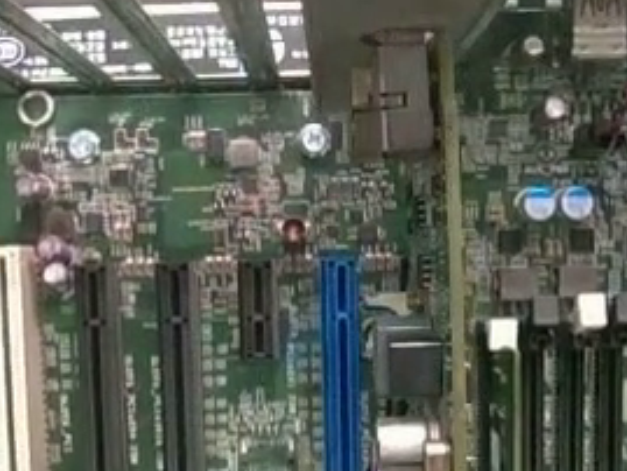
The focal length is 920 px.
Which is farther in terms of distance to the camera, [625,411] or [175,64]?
[625,411]

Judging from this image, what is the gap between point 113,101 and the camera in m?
0.24

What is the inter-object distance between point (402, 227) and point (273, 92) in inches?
1.85

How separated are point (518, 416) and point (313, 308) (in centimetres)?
5.9

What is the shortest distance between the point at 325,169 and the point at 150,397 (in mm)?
74

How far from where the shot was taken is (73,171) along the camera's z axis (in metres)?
0.24

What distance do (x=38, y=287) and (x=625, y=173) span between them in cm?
15.2

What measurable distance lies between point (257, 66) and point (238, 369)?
76mm

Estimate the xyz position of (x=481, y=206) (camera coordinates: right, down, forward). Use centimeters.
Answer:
(4.3, -0.7, 23.5)

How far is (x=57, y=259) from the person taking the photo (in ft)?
0.75

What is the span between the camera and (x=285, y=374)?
23.5 centimetres

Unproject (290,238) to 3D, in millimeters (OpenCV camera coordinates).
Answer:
(-6, 1, 233)

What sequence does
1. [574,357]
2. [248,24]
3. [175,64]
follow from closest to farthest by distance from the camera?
1. [248,24]
2. [175,64]
3. [574,357]

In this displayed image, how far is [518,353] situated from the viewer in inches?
9.00

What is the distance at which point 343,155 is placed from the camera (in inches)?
9.26

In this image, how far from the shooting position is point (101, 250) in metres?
0.24

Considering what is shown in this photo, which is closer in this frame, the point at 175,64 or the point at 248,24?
the point at 248,24

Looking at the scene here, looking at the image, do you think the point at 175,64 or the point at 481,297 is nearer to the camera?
the point at 175,64

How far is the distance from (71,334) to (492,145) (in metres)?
0.12

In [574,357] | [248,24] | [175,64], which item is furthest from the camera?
[574,357]

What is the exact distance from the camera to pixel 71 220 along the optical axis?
0.24m

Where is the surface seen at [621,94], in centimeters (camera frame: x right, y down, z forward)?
(7.8, -3.5, 23.4)

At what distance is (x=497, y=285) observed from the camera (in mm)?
234
